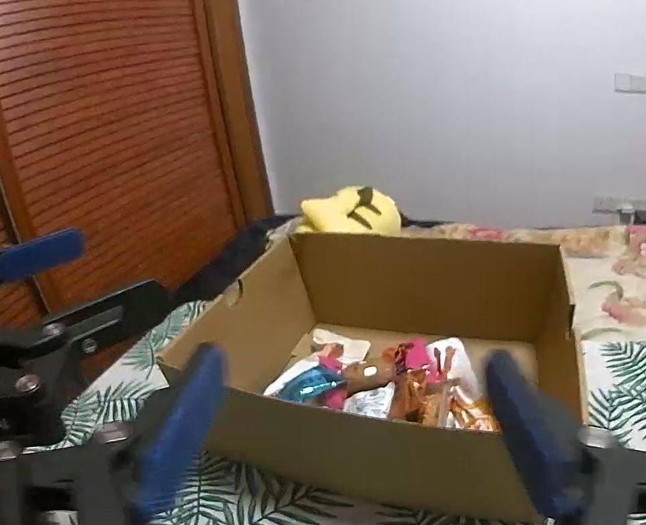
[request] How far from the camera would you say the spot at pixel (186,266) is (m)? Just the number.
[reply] 1.15
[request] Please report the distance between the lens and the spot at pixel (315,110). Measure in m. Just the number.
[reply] 2.13
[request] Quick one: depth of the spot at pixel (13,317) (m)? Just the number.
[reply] 0.70
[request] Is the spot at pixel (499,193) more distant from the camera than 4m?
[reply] No
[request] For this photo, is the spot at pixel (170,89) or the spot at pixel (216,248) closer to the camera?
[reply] spot at pixel (170,89)
